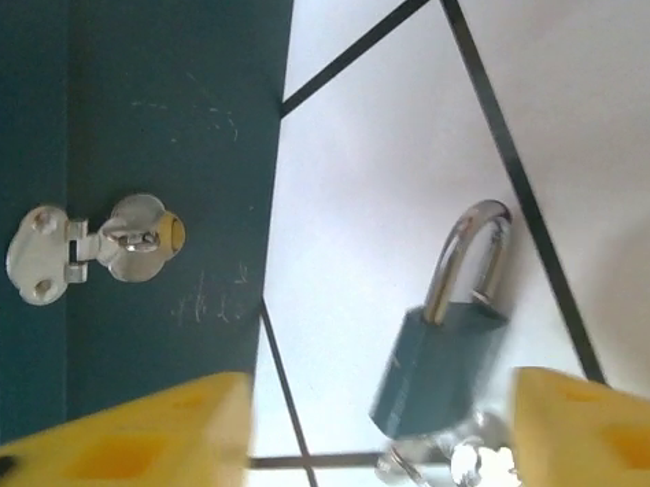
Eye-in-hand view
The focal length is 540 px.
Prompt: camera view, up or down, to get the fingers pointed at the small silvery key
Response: Down

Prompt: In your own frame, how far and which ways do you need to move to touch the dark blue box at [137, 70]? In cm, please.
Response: Left: 5.7 cm; up: 4.3 cm; forward: 5.9 cm

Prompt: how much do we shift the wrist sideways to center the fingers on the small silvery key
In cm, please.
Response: Right: 2.3 cm

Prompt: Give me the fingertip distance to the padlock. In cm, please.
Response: 2.3 cm

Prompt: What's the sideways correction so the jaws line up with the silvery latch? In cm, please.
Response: Left: 6.7 cm

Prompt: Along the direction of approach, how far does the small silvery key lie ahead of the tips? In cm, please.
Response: 1.4 cm

